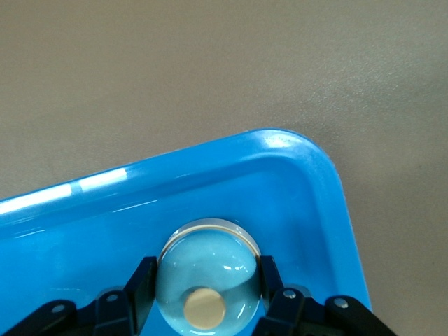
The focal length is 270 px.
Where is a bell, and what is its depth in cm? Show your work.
Location: (208, 275)
Edge pixels: (156, 277), (259, 277)
Span in pixels = 259 − 156 = 103 px
True span ≈ 5.3 cm
Depth = focal length × true span ÷ span in pixels = 270 × 5.3 ÷ 103 = 13.9 cm
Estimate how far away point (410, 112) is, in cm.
16.1
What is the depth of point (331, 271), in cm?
14.0
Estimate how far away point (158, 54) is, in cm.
16.4
